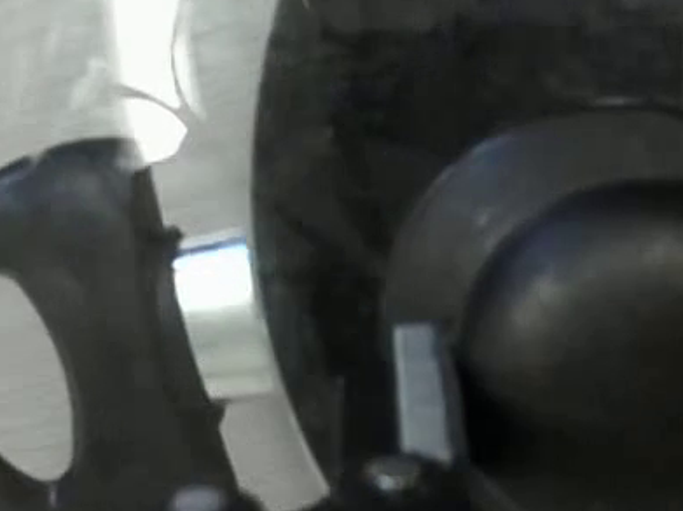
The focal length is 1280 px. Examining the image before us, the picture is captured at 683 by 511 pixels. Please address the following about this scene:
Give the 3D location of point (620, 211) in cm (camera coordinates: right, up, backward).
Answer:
(3.4, 0.5, -15.5)

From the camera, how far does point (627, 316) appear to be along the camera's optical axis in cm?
15.2

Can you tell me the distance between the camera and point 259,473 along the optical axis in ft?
0.723

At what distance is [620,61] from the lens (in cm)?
20.4

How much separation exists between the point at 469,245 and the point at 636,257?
0.075 feet

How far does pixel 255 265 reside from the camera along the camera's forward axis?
0.717ft

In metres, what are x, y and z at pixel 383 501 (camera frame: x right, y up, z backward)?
(0.004, -0.024, -0.123)

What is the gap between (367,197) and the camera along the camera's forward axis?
0.692ft

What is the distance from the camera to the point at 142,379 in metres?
0.234

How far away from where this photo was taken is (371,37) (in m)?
0.207

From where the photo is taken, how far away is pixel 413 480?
12.5cm

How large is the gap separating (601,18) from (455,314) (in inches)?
2.62

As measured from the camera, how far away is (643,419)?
152 mm

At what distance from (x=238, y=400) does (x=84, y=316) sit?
0.033 metres

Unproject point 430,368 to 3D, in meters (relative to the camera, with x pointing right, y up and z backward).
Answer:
(0.011, -0.013, -0.151)

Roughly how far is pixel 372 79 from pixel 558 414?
0.076 m
